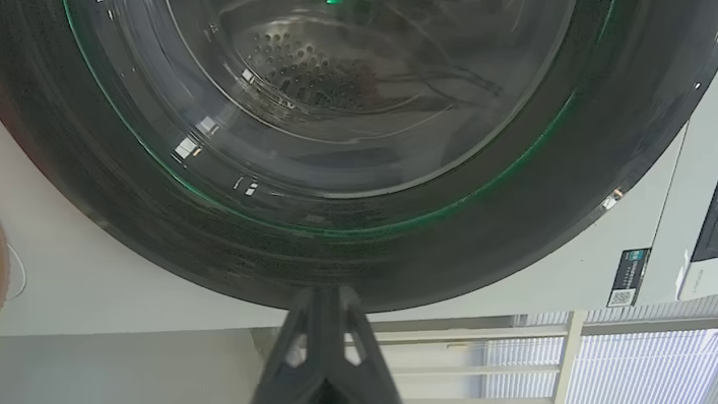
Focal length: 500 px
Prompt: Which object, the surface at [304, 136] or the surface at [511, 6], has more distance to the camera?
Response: surface at [304, 136]

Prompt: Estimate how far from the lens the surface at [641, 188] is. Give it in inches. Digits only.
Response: 17

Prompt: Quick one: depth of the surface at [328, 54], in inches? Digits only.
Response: 16

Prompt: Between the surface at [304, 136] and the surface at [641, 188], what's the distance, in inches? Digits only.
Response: 11

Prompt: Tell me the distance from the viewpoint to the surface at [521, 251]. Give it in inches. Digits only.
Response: 15

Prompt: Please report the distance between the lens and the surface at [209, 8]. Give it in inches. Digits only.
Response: 15

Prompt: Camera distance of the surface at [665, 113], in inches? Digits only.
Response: 13

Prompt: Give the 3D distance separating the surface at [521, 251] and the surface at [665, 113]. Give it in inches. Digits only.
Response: 5

